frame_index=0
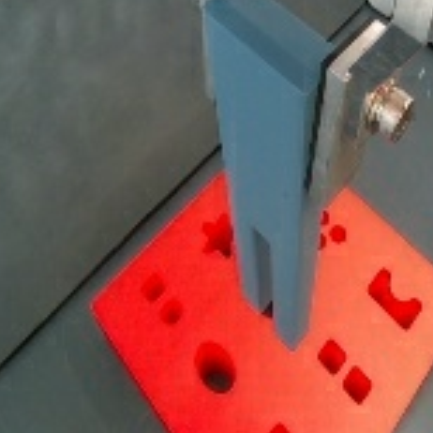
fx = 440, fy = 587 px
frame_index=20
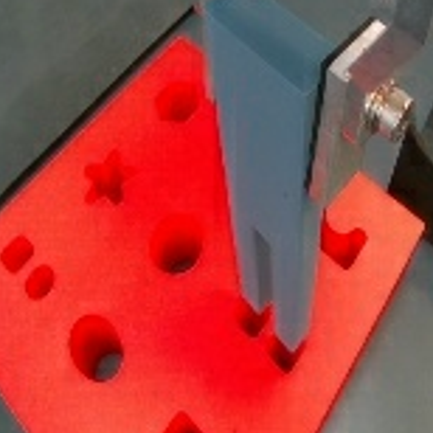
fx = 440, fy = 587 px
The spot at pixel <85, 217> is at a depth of 30.2 cm.
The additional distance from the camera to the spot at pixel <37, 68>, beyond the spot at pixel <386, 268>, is 11.3 cm.
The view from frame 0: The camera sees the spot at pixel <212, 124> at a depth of 50.4 cm.
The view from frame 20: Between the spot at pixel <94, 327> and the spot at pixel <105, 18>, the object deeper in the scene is the spot at pixel <105, 18>.
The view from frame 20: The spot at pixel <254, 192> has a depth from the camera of 15.7 cm.
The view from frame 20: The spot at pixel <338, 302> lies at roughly 26.2 cm from the camera.
